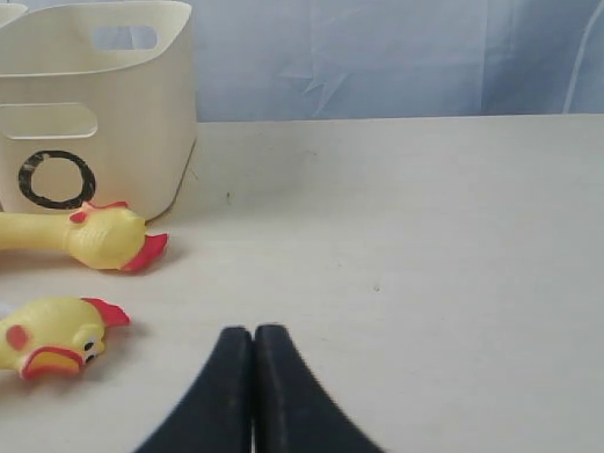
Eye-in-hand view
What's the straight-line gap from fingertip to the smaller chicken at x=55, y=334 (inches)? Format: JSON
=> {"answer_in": 10.0}
